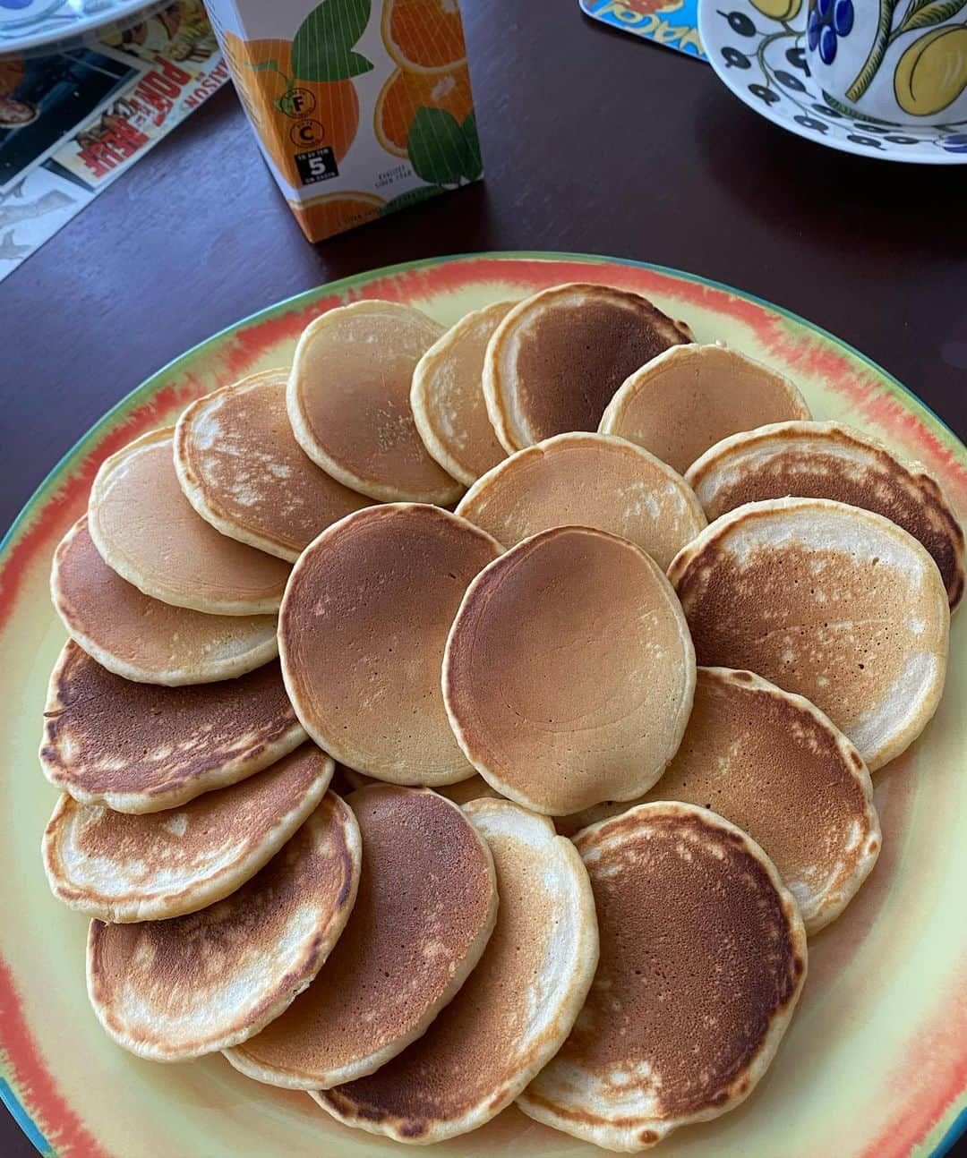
Input: Looking at the stack of mini pancakes at pixel (485, 716), how wide is it? (Unit: millimetres) No need to be exact.
Output: 278
Input: Estimate the distance from the camera to the pale pancake at pixel (493, 995). (Unit: millimetres) No need to be exact.
Output: 411
Input: Work out how far the stack of mini pancakes at pixel (485, 716) is from the camera's viewpoint. (Unit: millimetres) No need to be exact.
Output: 434
